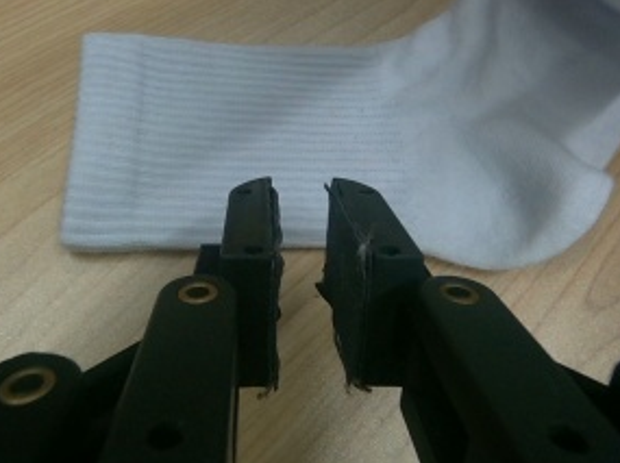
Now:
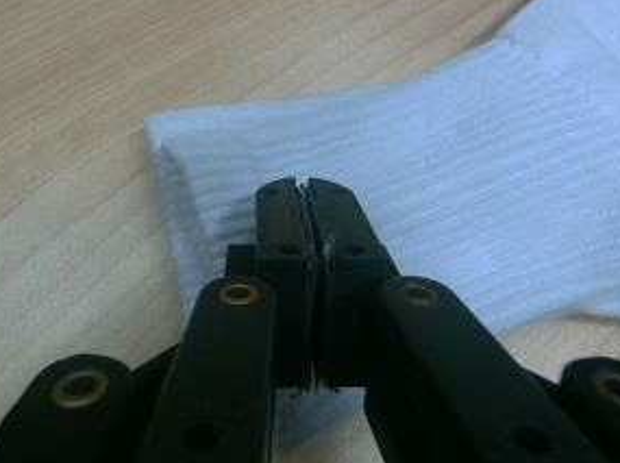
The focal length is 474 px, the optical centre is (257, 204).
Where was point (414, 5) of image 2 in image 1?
[333, 16]
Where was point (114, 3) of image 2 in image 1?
[64, 22]
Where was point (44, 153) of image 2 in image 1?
[1, 155]
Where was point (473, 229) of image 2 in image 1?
hidden
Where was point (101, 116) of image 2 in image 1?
[53, 121]
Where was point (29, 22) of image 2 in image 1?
out of view
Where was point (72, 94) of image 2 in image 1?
[27, 102]
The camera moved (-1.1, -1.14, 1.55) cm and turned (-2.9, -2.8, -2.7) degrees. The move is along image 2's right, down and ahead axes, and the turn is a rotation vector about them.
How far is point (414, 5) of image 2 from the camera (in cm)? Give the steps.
In image 1: (333, 16)
Lens distortion: small
Corrected for the turn = (333, 16) rotated by (2.9, 2.8, 2.7) degrees = (369, -10)
Shift in x = 369 - 414 = -45 px
Pixels from centre = 369 - 257 = 112 px
Depth = (focal length × move right - pixels from centre × move ahead) / shift = (474 × (-1.1) - 112 × 1.55) / (-45) = (-521.4 - 173.6) / (-45) = -695 / (-45) = 15.4 cm
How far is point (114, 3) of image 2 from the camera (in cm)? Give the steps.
In image 1: (64, 22)
Lens distortion: small
Corrected for the turn = (64, 22) rotated by (2.9, 2.8, 2.7) degrees = (96, -11)
Shift in x = 96 - 114 = -18 px
Pixels from centre = 96 - 257 = -161 px
Depth = (focal length × move right - pixels from centre × move ahead) / shift = (474 × (-1.1) - (-161) × 1.55) / (-18) = (-521.4 - (-249.55)) / (-18) = -271.85 / (-18) = 15.1 cm
